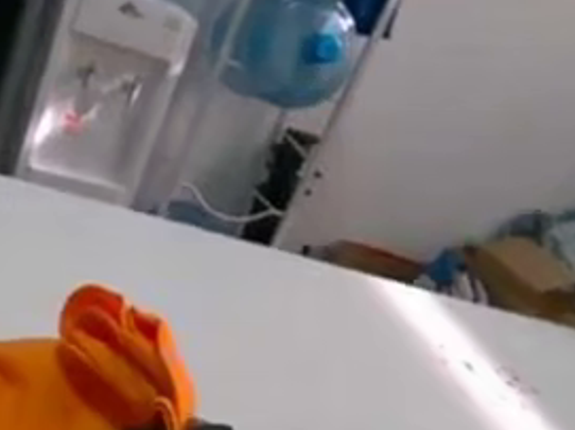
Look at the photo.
What depth would a depth sensor at the camera report for the point at <457, 259>?
Answer: 2.39 metres
Relative to the camera, is the point at <255, 64> nearer than the point at <298, 297>?
Answer: no
Find how much deeper the point at <476, 128> is than the point at <24, 246> in this image.
Answer: 1.90 metres
What's the straight distance from the point at <24, 246> over to the point at <476, 128>?
Answer: 2.07 metres
what is distance of the point at <279, 149> to the camera
Answer: 2.10 metres
I want to know how far the point at <39, 1> is from the camera.
Answer: 1.58 metres
